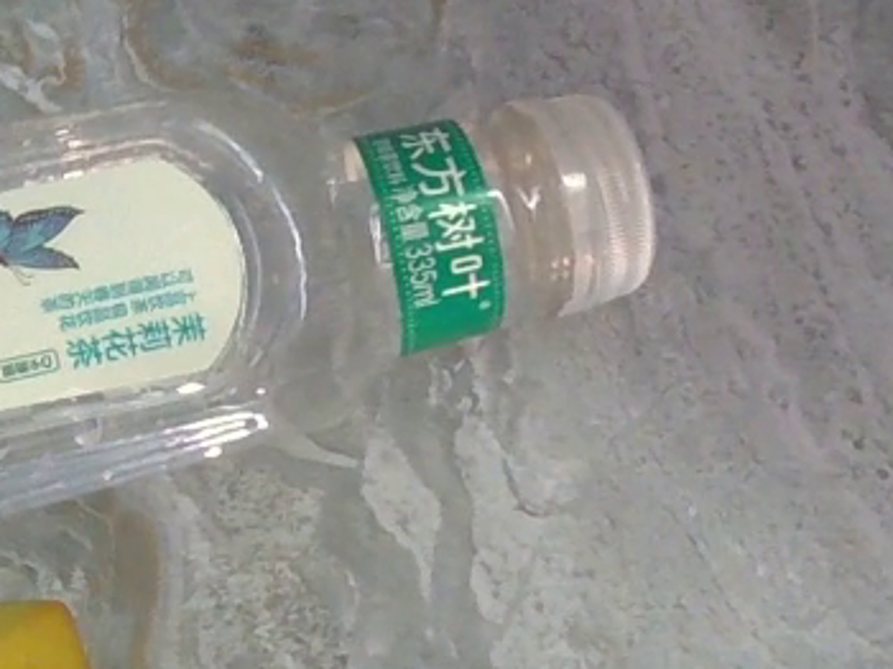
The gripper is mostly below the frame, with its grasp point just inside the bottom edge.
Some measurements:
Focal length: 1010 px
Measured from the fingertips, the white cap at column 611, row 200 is ninety-seven millimetres away.
